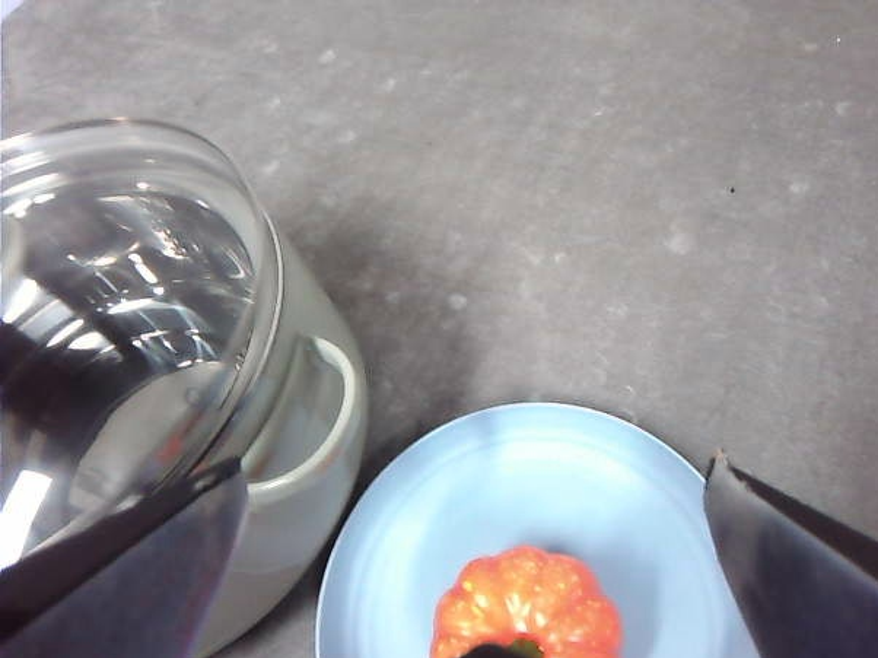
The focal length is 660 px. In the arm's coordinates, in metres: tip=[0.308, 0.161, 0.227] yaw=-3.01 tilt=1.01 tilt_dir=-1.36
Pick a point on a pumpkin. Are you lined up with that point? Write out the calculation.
Pumpkin: pixel (528, 606)
Spot straight below the gripper: (524, 646)
Error right in the picture ≈ 0.002 m
Error up in the picture ≈ 0.015 m
Picture right, in the arm's axes = (cos(yaw), sin(yaw)) = (cos(-3.01), sin(-3.01)) = (-0.991, -0.131)
Picture up, in the arm's axes = (-sin(yaw), cos(yaw)) = (0.131, -0.991)
Move = error right * picture right + error up * picture up = 0.002 * (-0.991, -0.131) + 0.015 * (0.131, -0.991) = (0.000, -0.015) m
Goal = tip + move = (0.308, 0.161) + (0.000, -0.015) = (0.308, 0.146) m
Length of the move = sqrt(0.000^2 + (-0.015)^2) = 0.015 m
Lined up (within 0.02 m)? 0.015 < 0.02, so yes
